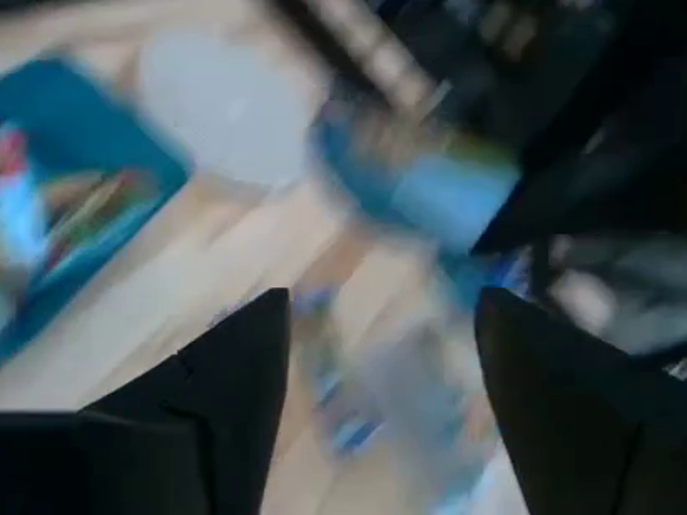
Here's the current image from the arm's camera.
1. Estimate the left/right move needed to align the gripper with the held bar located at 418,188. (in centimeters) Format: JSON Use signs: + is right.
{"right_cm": 1.3}
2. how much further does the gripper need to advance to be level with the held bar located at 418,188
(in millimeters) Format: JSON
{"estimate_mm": 52}
